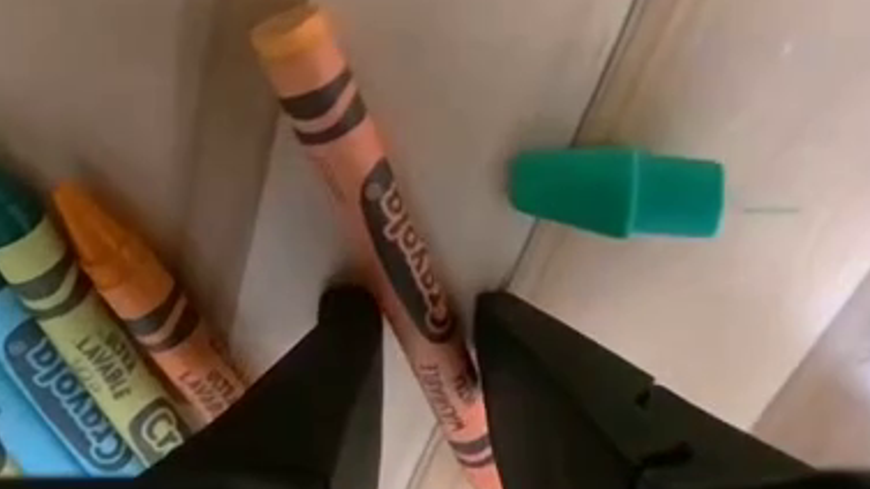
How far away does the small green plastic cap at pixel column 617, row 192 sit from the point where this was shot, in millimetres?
90 mm.
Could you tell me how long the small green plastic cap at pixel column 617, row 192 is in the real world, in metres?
0.026 m.
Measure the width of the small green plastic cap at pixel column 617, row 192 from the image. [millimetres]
11 mm.
